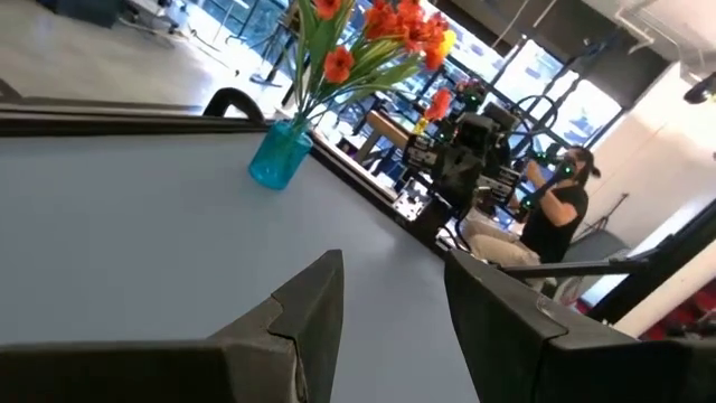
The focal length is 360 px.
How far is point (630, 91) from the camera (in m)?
4.03
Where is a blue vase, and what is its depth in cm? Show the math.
Pixel: (286, 143)
Edges: (263, 184), (298, 124)
Apparent span = √((298 - 263)² + (184 - 124)²) = 69 px
Real span ≈ 10.1 cm
Distance from the camera = focal length · real span / apparent span = 360 · 10.1 / 69 = 52.7 cm
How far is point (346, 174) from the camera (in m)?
0.76
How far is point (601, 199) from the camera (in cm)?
415.1
